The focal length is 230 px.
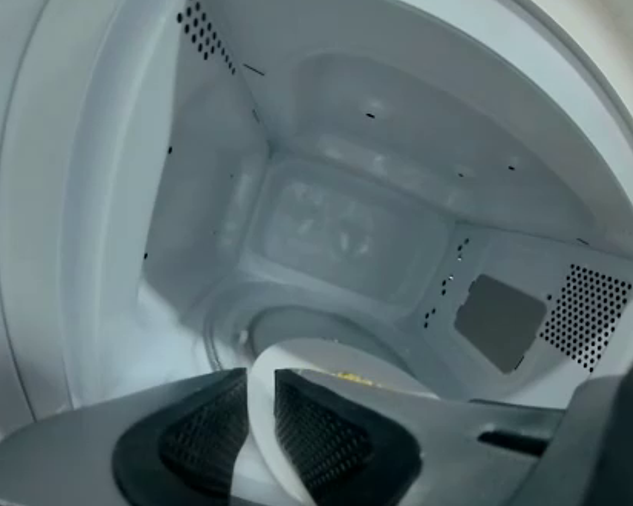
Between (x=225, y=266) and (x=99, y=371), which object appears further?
(x=225, y=266)

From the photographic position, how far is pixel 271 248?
33.0 cm

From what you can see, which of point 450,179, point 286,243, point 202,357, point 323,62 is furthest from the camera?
point 286,243

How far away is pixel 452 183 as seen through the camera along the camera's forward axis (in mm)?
240

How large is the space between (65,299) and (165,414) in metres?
0.051

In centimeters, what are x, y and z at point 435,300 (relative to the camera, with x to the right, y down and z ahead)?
(17.0, 6.5, 32.0)

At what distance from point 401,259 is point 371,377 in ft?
0.732

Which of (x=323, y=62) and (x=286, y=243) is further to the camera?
(x=286, y=243)

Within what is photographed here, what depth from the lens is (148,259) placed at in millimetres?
115

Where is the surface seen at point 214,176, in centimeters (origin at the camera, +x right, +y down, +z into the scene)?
(-8.5, -6.7, 17.9)

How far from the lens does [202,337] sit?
0.144 metres

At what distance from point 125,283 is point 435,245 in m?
0.362

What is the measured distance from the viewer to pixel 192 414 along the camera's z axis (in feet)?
0.193

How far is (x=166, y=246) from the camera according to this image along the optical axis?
134mm

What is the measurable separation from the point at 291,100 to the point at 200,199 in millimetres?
101

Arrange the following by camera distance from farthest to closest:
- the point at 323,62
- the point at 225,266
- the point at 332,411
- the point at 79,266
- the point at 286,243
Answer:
the point at 286,243
the point at 225,266
the point at 323,62
the point at 332,411
the point at 79,266

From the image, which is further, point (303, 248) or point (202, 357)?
point (303, 248)

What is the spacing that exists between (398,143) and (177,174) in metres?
0.188

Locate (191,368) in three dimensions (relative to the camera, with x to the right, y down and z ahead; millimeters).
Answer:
(-71, 69, 115)

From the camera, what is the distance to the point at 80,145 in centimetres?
4.0

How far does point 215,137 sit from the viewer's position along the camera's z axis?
14.3cm

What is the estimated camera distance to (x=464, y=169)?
203 mm

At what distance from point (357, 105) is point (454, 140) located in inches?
3.07
